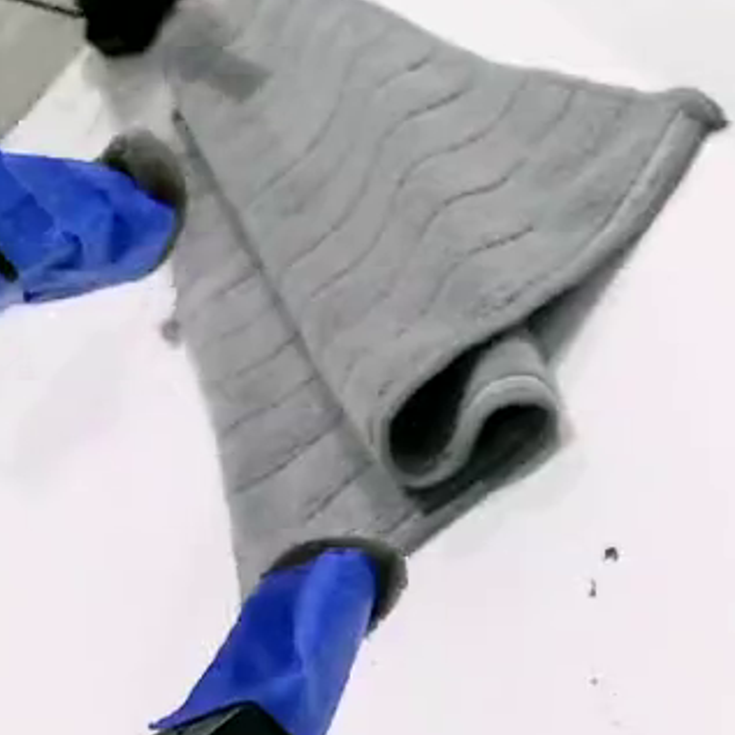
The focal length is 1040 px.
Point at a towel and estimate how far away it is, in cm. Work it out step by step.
Position in the image: (406, 198)
Opposite edges: (254, 581), (455, 47)
Apparent span = sqrt((455 - 254)**2 + (581 - 47)**2) = 571 px
Actual span ~ 18.6 cm
Depth = focal length * actual span / apparent span = 1040 * 18.6 / 571 = 33.9 cm
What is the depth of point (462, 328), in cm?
26.1
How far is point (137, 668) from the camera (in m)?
0.312
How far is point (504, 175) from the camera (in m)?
0.296
